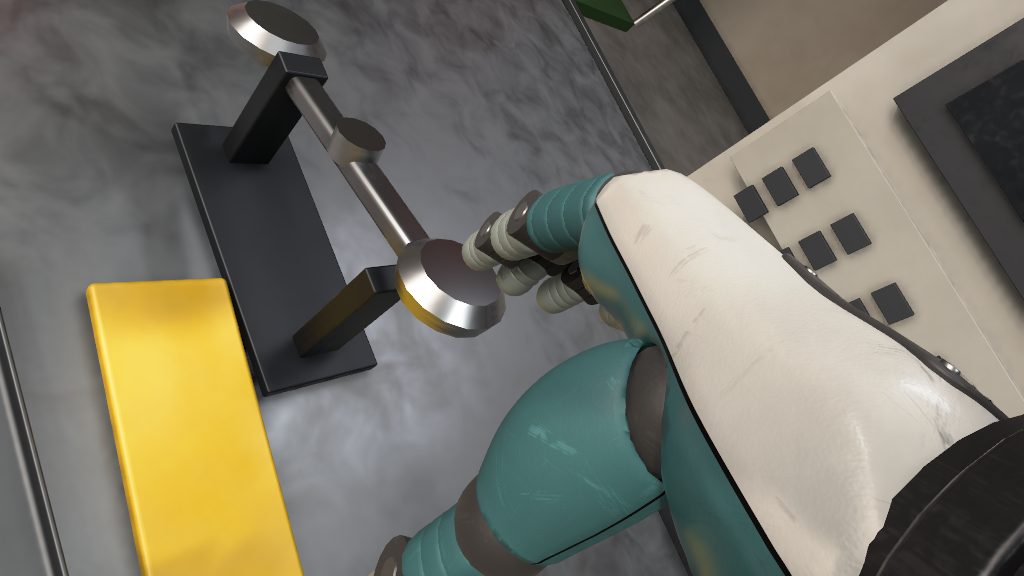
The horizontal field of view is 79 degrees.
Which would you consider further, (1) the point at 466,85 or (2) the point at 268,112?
(1) the point at 466,85

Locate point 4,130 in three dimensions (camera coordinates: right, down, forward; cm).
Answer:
(-35.1, -10.9, 43.0)

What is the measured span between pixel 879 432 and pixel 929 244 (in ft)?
5.773

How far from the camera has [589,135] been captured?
1023 millimetres

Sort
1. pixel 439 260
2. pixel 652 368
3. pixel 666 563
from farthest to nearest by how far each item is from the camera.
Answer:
pixel 666 563 → pixel 439 260 → pixel 652 368

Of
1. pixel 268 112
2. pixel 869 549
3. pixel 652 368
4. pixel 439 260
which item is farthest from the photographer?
pixel 268 112

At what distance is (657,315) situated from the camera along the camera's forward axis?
102 millimetres

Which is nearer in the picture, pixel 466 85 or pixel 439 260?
pixel 439 260

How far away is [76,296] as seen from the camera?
0.413m

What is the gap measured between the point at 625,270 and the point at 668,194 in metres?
0.021

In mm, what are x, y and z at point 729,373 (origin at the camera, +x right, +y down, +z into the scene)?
(29, 12, 84)

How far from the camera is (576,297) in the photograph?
22.4cm

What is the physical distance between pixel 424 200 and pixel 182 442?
362 mm

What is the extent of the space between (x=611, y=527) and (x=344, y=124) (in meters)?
0.379

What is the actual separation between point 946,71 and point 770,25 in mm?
3591

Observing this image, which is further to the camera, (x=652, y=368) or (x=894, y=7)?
(x=894, y=7)

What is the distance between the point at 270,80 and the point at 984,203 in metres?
1.598

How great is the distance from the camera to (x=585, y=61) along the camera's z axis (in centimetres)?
115.1

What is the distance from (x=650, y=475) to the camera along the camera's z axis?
97 millimetres

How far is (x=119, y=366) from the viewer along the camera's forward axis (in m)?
0.398

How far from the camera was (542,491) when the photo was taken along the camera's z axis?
0.104 meters

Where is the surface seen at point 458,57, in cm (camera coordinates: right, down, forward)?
(-7.4, -32.1, 86.4)

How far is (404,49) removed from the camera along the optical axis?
2.584ft
